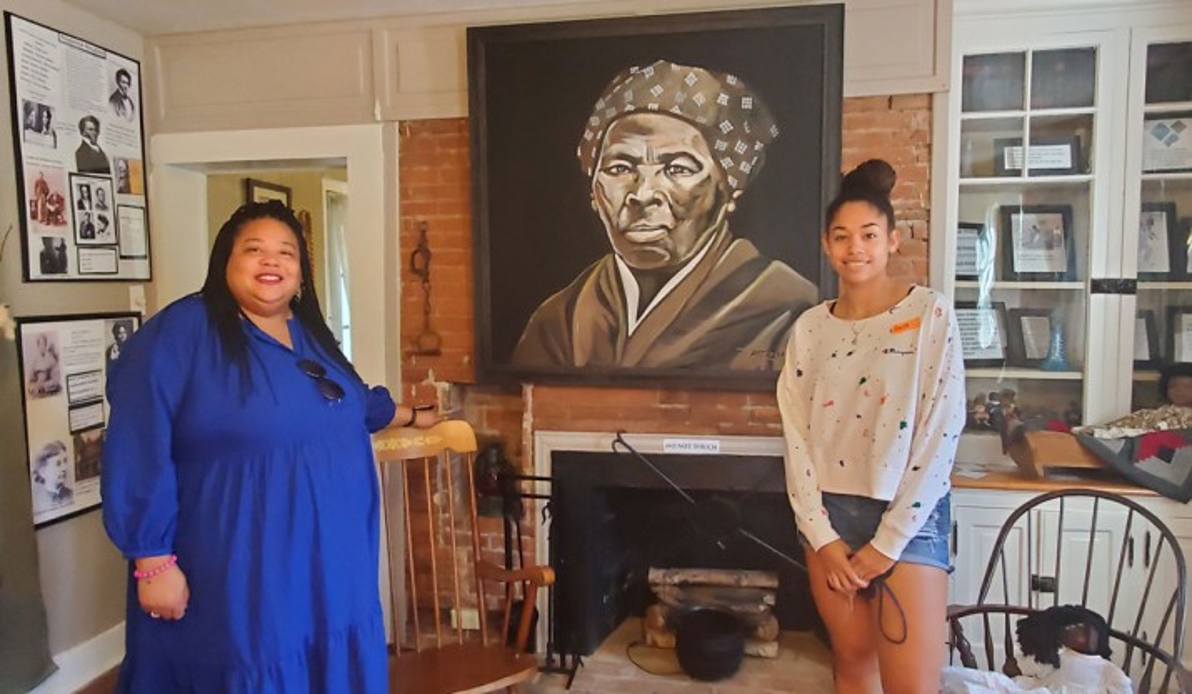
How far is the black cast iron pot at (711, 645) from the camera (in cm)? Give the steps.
Edges: (711, 608), (711, 682)
Actual span ≈ 24.0 cm
Span in pixels = 682 - 608 = 74 px
Focal length ≈ 830 px
Distance = focal length × actual span / span in pixels = 830 × 24.0 / 74 = 269.2 cm
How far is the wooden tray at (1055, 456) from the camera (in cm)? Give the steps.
Edges: (1008, 450), (1103, 464)
Actual span ≈ 31.1 cm
Span in pixels = √((1103 - 1008)² + (464 - 450)²) = 96 px
Distance = focal length × actual span / span in pixels = 830 × 31.1 / 96 = 268.9 cm
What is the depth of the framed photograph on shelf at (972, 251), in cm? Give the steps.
Edges: (974, 222), (974, 280)
Actual span ≈ 20.6 cm
Span in pixels = 280 - 222 = 58 px
Distance = focal length × actual span / span in pixels = 830 × 20.6 / 58 = 294.8 cm
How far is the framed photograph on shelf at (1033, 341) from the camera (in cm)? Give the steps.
Edges: (1029, 308), (1029, 367)
Actual span ≈ 20.9 cm
Span in pixels = 367 - 308 = 59 px
Distance = focal length × actual span / span in pixels = 830 × 20.9 / 59 = 294.0 cm
